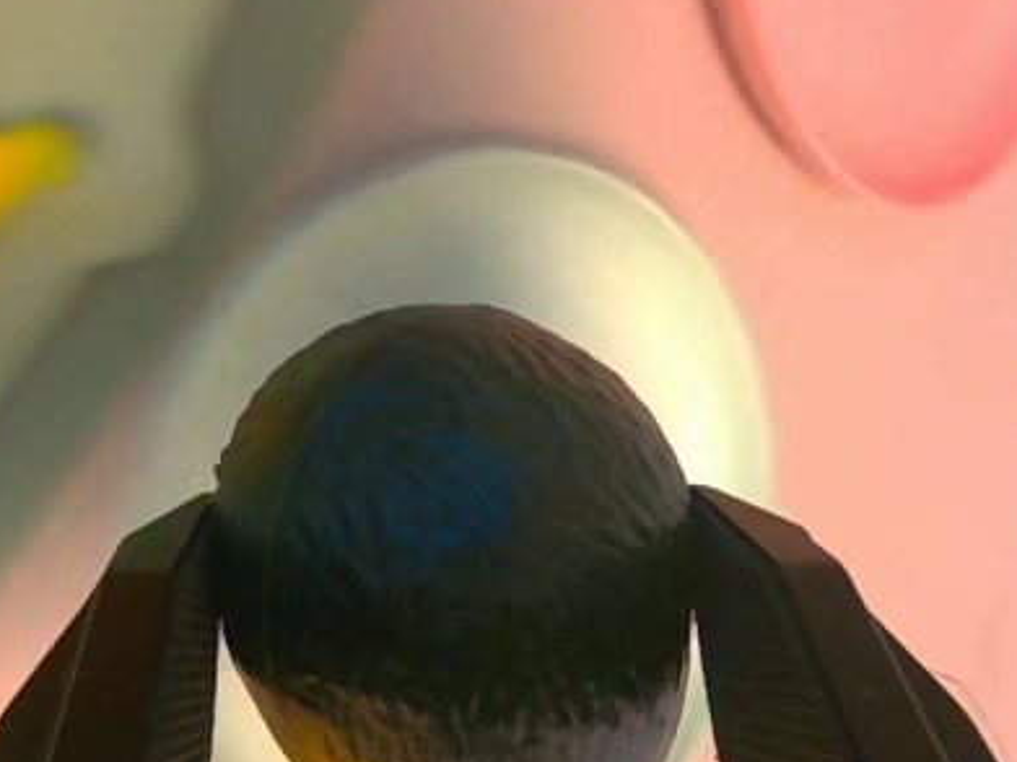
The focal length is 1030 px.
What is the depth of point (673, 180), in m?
0.283
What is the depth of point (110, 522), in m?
0.212
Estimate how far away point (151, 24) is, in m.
0.200
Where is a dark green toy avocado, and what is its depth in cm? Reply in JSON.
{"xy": [452, 527], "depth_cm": 10.2}
